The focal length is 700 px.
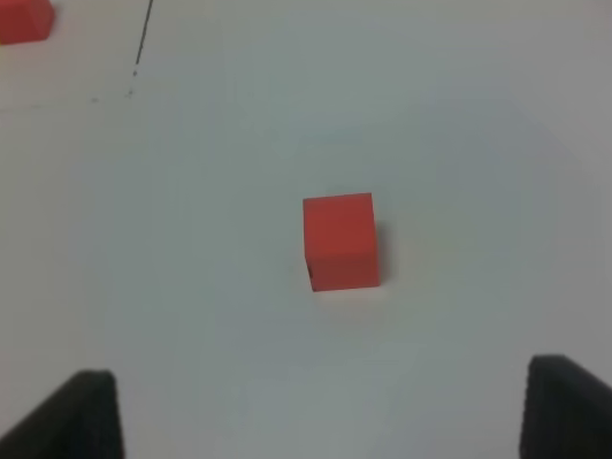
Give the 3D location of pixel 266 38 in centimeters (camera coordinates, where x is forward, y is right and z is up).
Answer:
(53.9, -3.1, 14.7)

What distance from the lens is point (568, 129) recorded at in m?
0.452

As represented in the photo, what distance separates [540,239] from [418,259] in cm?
6.9

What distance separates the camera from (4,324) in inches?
15.86

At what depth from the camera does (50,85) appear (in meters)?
0.529

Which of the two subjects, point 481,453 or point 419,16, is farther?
point 419,16

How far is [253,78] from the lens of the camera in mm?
512

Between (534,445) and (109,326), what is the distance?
12.48 inches

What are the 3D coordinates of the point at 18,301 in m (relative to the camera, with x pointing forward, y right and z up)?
(0.412, -0.169, -0.043)

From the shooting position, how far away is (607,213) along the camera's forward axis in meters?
0.409

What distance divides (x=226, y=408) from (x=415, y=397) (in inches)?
3.78

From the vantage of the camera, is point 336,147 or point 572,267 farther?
point 336,147

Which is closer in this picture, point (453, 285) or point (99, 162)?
point (453, 285)

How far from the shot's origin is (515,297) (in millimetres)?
382

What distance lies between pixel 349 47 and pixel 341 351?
0.251m

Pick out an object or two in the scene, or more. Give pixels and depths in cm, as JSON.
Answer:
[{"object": "red cube", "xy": [342, 241], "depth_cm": 36.8}]

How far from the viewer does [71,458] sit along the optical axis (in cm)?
9.6

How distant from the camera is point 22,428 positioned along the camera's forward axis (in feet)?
0.313
